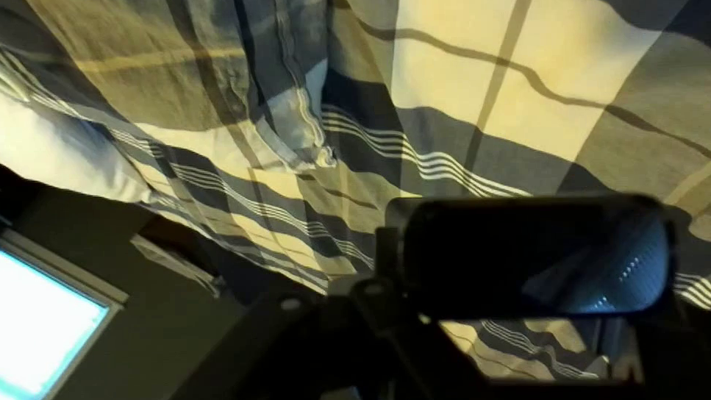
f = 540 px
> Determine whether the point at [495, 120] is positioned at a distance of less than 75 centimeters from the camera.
yes
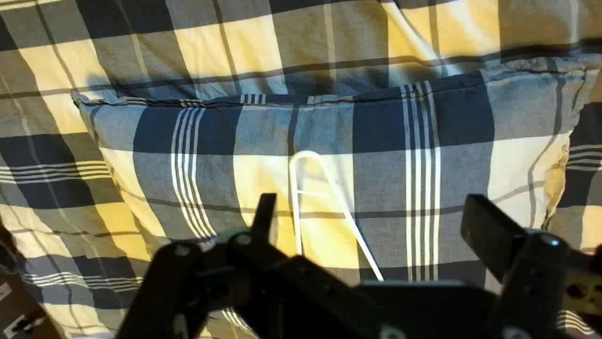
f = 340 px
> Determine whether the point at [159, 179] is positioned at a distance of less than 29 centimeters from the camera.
no
